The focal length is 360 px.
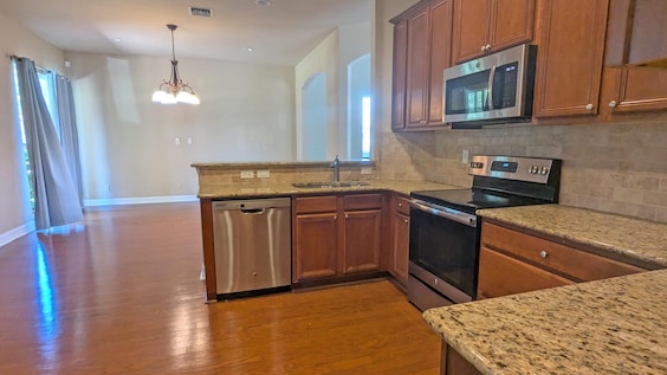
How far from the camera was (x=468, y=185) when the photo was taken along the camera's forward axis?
306cm

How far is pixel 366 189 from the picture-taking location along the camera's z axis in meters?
3.15

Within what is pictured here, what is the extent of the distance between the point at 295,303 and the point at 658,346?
247cm

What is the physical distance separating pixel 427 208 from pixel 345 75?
10.8 ft

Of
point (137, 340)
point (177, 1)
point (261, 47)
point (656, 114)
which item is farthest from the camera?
point (261, 47)

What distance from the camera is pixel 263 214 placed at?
2.91 metres

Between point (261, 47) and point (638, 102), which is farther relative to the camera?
point (261, 47)

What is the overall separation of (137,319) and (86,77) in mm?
6193

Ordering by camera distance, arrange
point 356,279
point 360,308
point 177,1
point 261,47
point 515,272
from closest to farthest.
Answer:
point 515,272 < point 360,308 < point 356,279 < point 177,1 < point 261,47

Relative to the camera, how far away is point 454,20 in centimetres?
270

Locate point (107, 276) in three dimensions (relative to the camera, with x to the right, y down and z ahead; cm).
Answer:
(-218, 85, 343)

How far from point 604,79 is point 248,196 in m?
2.33

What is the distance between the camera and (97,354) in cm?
217

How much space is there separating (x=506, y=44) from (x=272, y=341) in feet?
7.83

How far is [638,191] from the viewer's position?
1.86 meters

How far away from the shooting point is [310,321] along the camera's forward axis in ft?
8.49

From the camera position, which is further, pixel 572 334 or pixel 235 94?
pixel 235 94

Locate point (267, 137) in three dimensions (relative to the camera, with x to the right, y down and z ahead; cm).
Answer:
(-147, -111, 807)

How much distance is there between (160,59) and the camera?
7.21m

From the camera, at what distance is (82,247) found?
4355mm

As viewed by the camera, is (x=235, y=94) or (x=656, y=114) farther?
(x=235, y=94)

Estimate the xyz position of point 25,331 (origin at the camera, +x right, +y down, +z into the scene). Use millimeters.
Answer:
(-2099, 983, 2422)

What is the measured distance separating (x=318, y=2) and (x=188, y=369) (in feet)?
13.5
